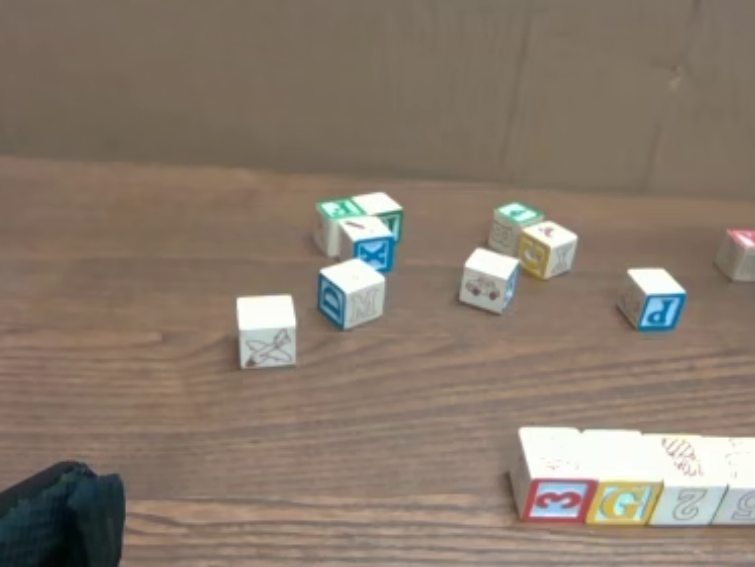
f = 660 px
Query: What's the distance to the small pale cube @ (490, 274) from the camera position? No need to be exact.
Result: 43 centimetres
Query: Distance the end effector must still advance to come level with the blue-faced cube @ (652, 296)? No need to be exact.
Result: 31 centimetres
Query: Does the small pale cube @ (490, 274) lie on the left-hand or right-hand side of the gripper?
Result: Right
